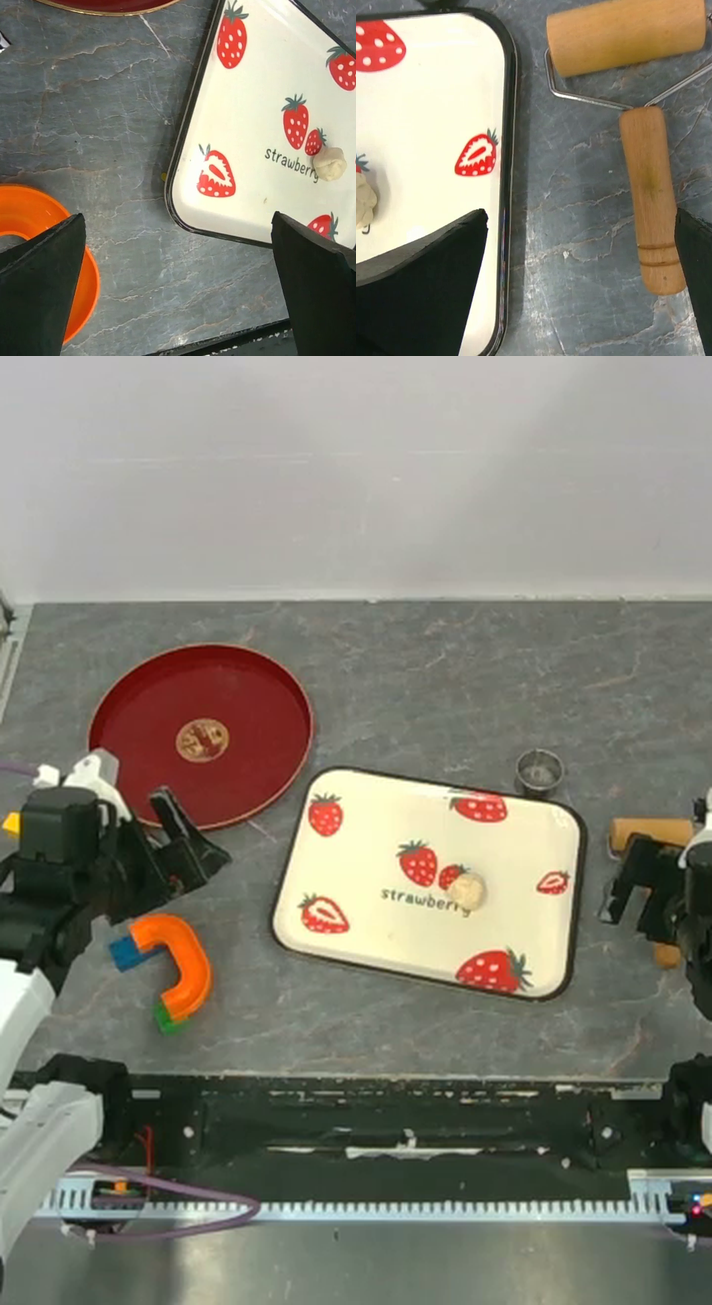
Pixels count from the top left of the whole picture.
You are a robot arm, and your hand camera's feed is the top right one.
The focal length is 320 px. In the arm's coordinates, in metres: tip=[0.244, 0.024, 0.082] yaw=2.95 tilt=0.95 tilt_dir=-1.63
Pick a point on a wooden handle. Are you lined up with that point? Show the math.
Wooden handle: pixel (651, 193)
Going straight down, the gripper lands at: (602, 208)
Offset right in the picture ≈ 0.034 m
Offset up in the picture ≈ 0.011 m
Picture right, in the arm's axes = (cos(yaw), sin(yaw)) = (cos(2.95), sin(2.95)) = (-0.982, 0.190)
Picture up, in the arm's axes = (-sin(yaw), cos(yaw)) = (-0.190, -0.982)
Move = offset right * picture right + offset up * picture up = 0.034 * (-0.982, 0.190) + 0.011 * (-0.190, -0.982) = (-0.035, -0.004) m
Goal = tip + move = (0.244, 0.024) + (-0.035, -0.004) = (0.209, 0.020) m
Length of the move = sqrt((-0.035)^2 + (-0.004)^2) = 0.035 m
Lined up (within 0.02 m)? 0.035 >= 0.02, so no
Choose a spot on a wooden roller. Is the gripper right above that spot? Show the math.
Wooden roller: pixel (627, 33)
Going straight down, the gripper lands at: (602, 208)
Offset right in the picture ≈ 0.021 m
Offset up in the picture ≈ 0.105 m
Picture right, in the arm's axes = (cos(yaw), sin(yaw)) = (cos(2.95), sin(2.95)) = (-0.982, 0.190)
Picture up, in the arm's axes = (-sin(yaw), cos(yaw)) = (-0.190, -0.982)
Move = offset right * picture right + offset up * picture up = 0.021 * (-0.982, 0.190) + 0.105 * (-0.190, -0.982) = (-0.041, -0.099) m
Goal = tip + move = (0.244, 0.024) + (-0.041, -0.099) = (0.203, -0.075) m
Length of the move = sqrt((-0.041)^2 + (-0.099)^2) = 0.107 m
Lined up (within 0.02 m)? 0.107 >= 0.02, so no
